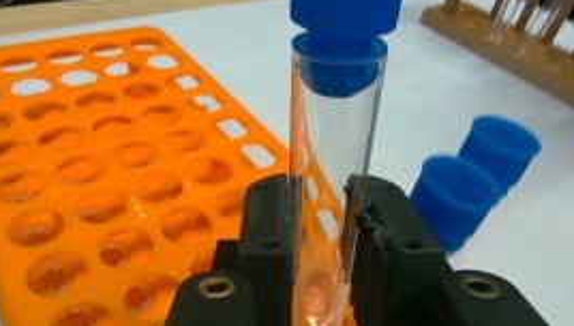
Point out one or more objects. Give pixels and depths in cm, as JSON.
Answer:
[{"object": "test tube", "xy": [326, 221], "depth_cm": 7.8}]

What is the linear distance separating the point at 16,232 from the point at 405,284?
0.449 feet

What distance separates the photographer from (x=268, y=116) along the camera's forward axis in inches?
12.39

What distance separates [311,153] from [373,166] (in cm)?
22.4

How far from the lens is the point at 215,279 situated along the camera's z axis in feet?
0.23

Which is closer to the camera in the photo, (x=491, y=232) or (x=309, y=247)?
(x=309, y=247)

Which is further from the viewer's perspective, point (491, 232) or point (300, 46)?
point (491, 232)

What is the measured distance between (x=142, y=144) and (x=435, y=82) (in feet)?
0.89

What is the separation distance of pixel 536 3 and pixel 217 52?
30.5 centimetres

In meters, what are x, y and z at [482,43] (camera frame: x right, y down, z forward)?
(0.179, -0.108, 0.438)

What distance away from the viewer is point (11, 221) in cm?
15.4

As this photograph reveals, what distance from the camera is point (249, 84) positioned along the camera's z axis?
342 mm

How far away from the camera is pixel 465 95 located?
380 millimetres

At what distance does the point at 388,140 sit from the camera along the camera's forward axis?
31.3 centimetres

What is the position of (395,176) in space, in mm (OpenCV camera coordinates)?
(65, 9, 284)

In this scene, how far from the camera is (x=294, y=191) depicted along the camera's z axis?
3.02 inches

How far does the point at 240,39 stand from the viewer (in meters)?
0.40
